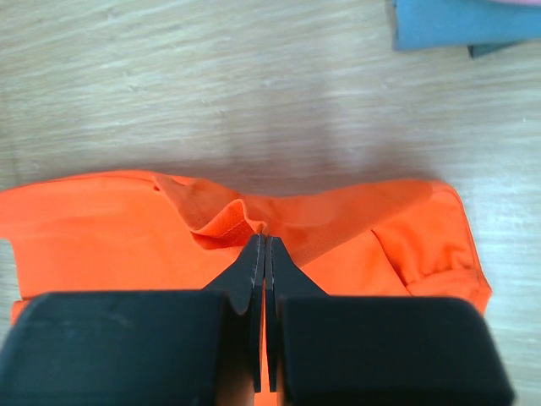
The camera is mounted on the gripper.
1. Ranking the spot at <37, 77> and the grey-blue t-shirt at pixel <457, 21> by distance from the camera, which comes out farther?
spot at <37, 77>
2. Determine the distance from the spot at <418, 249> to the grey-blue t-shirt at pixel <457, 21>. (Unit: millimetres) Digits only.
169
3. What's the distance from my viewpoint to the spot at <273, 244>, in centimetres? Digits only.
12.9
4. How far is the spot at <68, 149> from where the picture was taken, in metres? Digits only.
0.404
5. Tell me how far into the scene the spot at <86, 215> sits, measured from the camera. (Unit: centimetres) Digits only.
39.2
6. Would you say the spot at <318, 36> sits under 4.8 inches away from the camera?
no
